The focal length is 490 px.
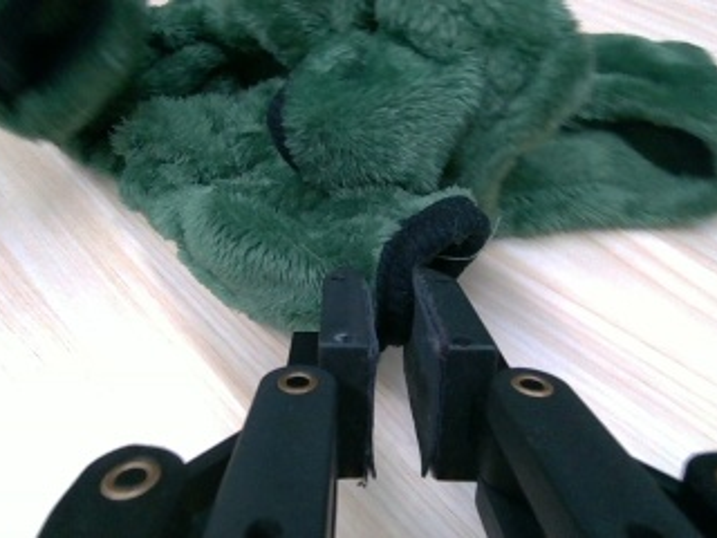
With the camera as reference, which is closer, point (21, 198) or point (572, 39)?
point (572, 39)

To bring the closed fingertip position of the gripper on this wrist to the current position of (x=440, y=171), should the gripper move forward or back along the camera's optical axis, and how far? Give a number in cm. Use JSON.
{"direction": "forward", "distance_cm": 2.4}

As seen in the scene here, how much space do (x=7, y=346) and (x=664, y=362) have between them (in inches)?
7.94

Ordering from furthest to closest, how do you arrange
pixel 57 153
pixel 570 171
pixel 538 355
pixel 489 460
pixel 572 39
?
1. pixel 57 153
2. pixel 570 171
3. pixel 538 355
4. pixel 572 39
5. pixel 489 460

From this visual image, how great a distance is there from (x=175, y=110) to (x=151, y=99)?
0.46 inches

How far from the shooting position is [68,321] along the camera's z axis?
152mm

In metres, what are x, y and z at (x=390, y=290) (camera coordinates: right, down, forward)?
(0.006, 0.004, 0.096)

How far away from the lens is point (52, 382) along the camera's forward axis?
0.141m

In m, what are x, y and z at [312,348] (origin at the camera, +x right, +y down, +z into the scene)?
(-0.008, 0.014, 0.087)

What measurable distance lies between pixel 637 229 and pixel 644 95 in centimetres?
4.6

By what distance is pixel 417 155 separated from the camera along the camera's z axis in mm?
138

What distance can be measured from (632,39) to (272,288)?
6.50 inches

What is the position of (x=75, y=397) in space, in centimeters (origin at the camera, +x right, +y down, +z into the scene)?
(-8.3, 3.8, 13.9)

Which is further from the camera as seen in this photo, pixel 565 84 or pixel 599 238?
pixel 599 238

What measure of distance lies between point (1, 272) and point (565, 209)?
0.642 ft

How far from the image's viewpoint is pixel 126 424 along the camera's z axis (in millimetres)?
135

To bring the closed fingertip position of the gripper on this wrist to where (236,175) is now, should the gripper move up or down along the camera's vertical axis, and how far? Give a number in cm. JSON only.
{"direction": "up", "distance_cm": 3.7}

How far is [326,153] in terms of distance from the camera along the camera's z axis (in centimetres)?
14.0

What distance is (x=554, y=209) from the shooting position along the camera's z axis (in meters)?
0.171

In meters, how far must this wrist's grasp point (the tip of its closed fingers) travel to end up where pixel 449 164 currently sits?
0.052

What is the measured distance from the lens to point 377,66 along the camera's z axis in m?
0.146

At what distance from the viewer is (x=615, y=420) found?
0.458 ft

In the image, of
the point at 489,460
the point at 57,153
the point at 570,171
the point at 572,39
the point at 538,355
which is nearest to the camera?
the point at 489,460

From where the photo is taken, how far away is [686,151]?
170 millimetres

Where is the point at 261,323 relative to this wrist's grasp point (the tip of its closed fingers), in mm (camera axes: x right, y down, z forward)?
(-35, 11, 39)

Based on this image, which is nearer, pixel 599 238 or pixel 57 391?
pixel 57 391
